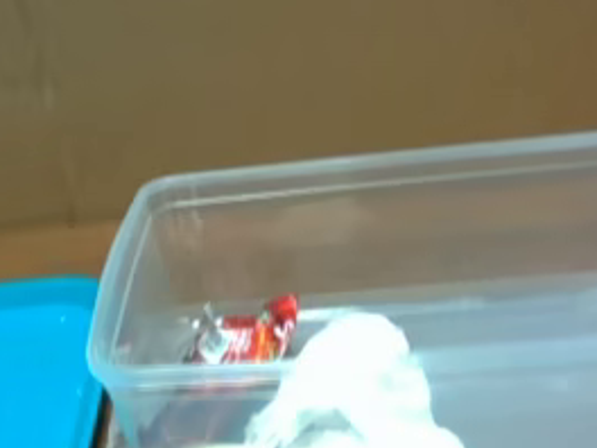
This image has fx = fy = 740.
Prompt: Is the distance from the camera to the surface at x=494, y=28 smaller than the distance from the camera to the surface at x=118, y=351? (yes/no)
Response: no

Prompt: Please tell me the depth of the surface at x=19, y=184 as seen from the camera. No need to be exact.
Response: 62 cm

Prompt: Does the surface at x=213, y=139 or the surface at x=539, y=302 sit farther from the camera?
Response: the surface at x=213, y=139

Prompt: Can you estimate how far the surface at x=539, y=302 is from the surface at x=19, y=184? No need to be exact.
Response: 43 cm

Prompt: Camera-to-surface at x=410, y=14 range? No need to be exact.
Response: 58 cm

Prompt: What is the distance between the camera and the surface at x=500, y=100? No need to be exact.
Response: 62 cm

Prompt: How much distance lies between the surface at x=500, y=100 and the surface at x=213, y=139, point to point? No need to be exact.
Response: 23 cm

